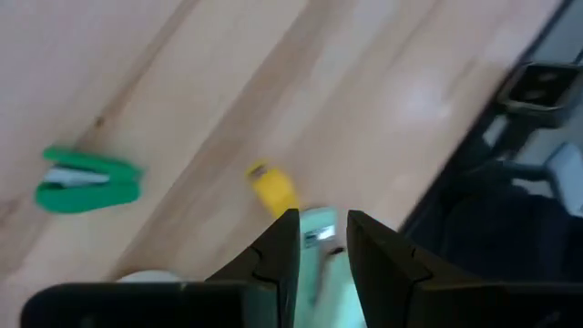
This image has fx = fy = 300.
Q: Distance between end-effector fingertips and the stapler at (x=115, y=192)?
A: 9.1 centimeters.
